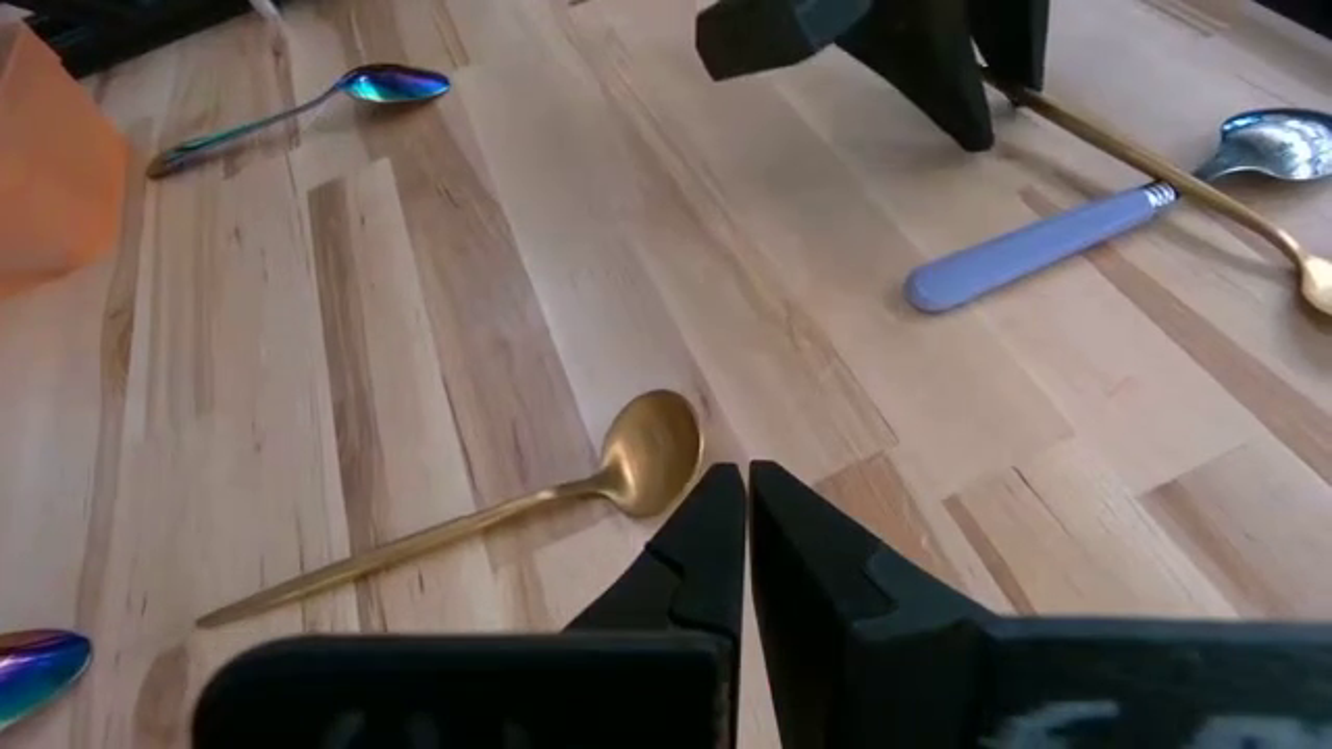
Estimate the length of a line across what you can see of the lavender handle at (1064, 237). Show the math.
True size ~ 10.0 cm
Edges: (907, 298), (1175, 195)
Size in the image = sqrt((1175 - 907)**2 + (298 - 195)**2) = 287 px
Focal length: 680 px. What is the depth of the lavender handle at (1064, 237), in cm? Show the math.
Depth = focal length * true size / size in the image = 680 * 10.0 / 287 = 23.7 cm
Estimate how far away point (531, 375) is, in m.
0.248
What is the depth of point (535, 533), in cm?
21.5
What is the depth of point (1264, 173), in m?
0.233
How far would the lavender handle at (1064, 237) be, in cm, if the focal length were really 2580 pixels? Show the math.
Depth = focal length * true size / size in the image = 2580 * 10.0 / 287 = 89.9 cm
